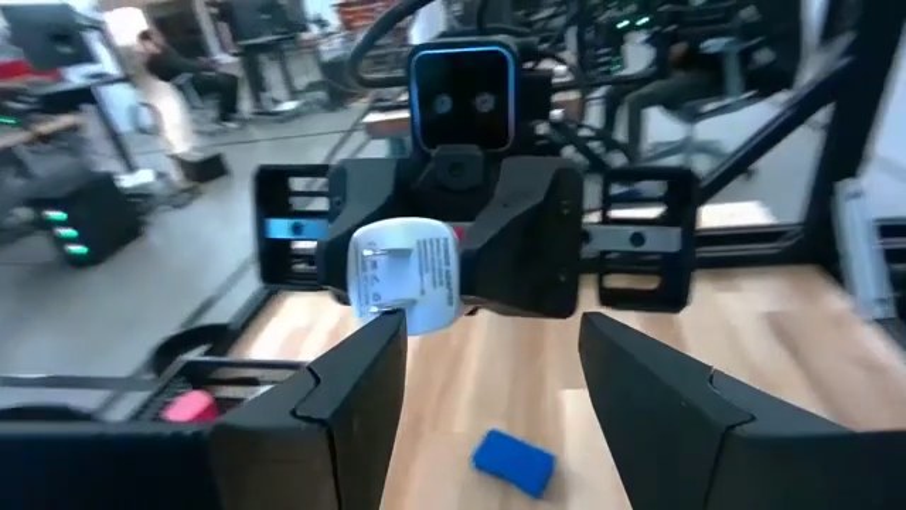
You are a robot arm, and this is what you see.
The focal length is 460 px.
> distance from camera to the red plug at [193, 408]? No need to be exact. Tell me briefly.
Maybe 445 millimetres.
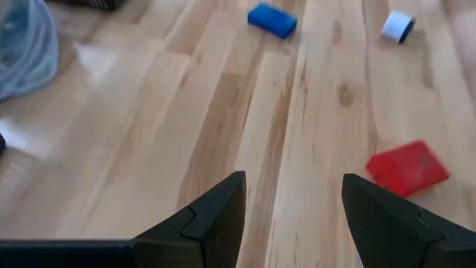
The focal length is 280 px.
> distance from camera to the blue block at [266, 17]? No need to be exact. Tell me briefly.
Maybe 371 millimetres.
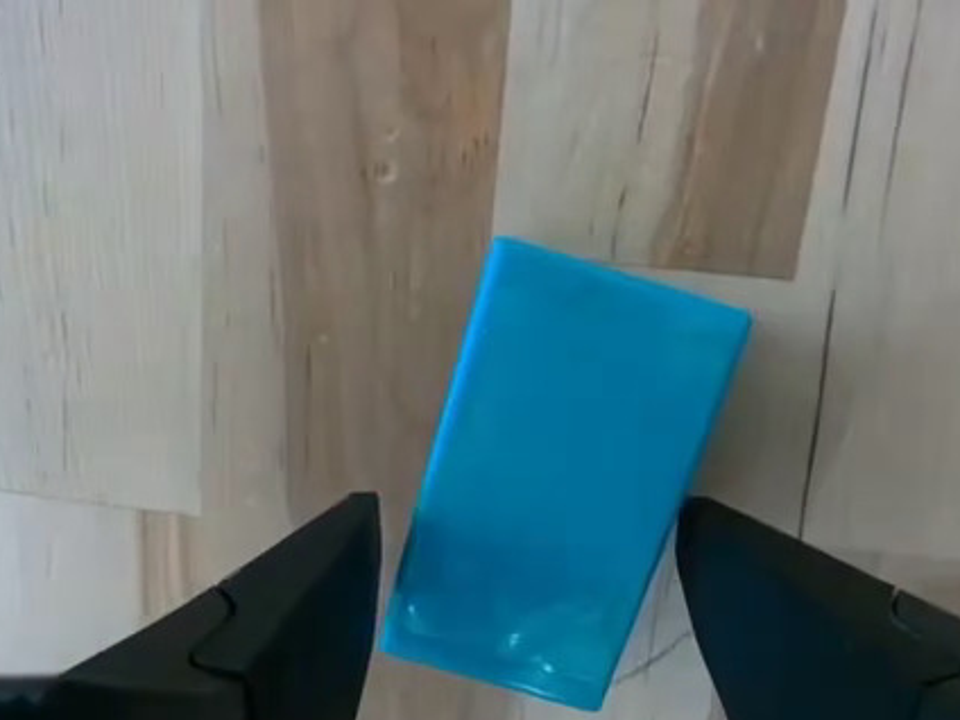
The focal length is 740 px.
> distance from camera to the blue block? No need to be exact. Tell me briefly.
Maybe 91 millimetres.
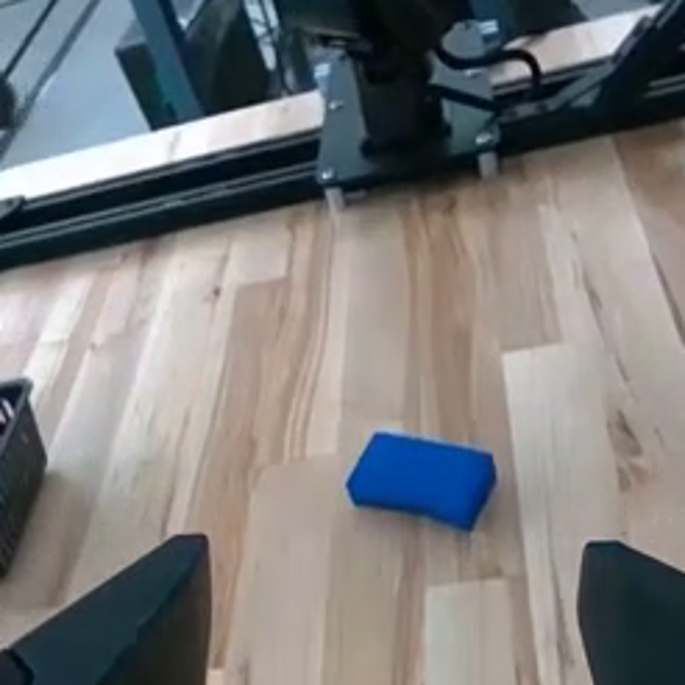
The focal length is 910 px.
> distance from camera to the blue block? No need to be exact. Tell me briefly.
Maybe 412 millimetres.
